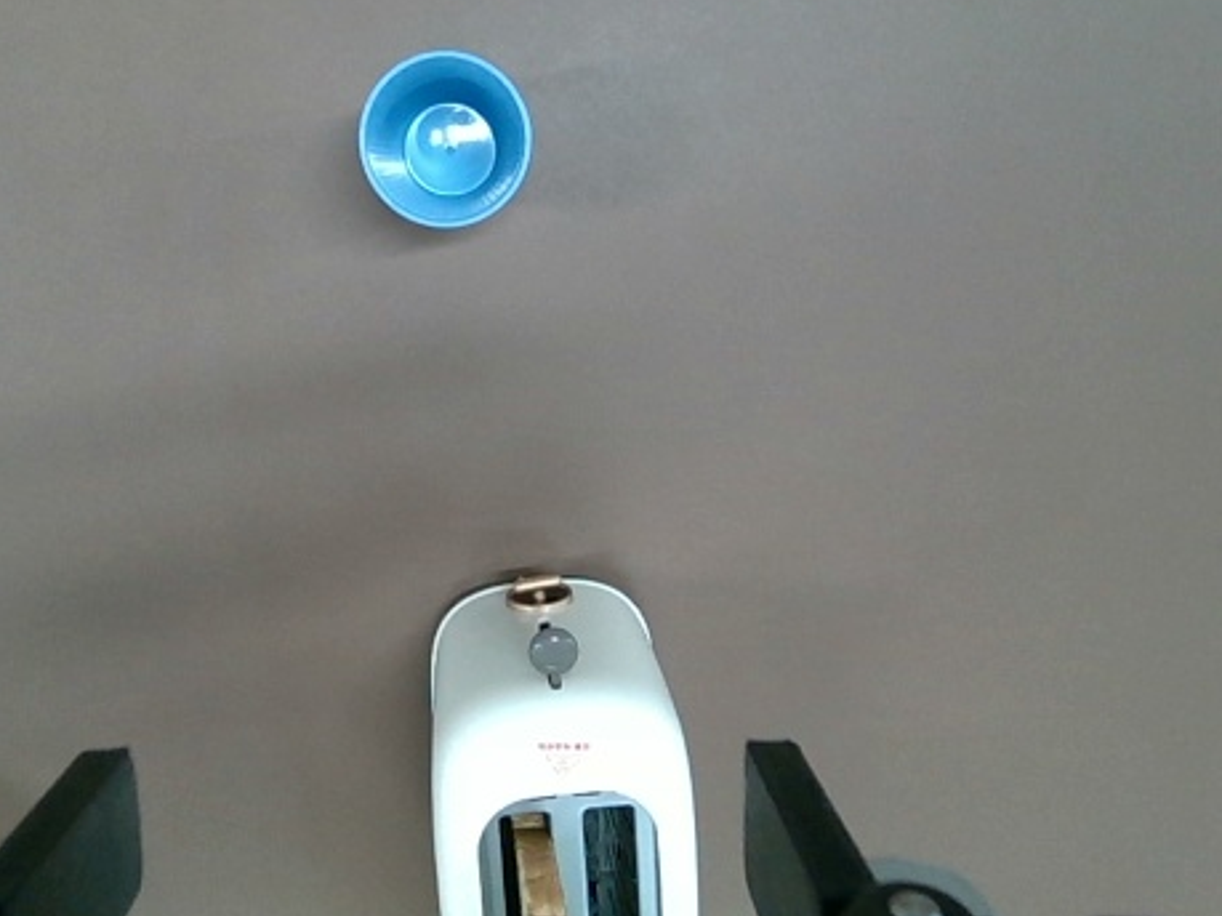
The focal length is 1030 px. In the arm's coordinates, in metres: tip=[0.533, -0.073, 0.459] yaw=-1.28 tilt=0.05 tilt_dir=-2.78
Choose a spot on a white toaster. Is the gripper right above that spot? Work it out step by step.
White toaster: pixel (557, 784)
Going straight down, the gripper lands at: (481, 359)
Error right in the image ≈ 0.037 m
Error up in the image ≈ -0.181 m
Image right, in the arm's axes = (cos(yaw), sin(yaw)) = (cos(-1.28), sin(-1.28)) = (0.287, -0.958)
Image up, in the arm's axes = (-sin(yaw), cos(yaw)) = (0.958, 0.287)
Move = error right * image right + error up * image up = 0.037 * (0.287, -0.958) + (-0.181) * (0.958, 0.287) = (-0.163, -0.087) m
Target = tip + move = (0.533, -0.073) + (-0.163, -0.087) = (0.370, -0.160) m
Distance to move = sqrt((-0.163)^2 + (-0.087)^2) = 0.185 m
Lined up (within 0.02 m)? 0.185 >= 0.02, so no
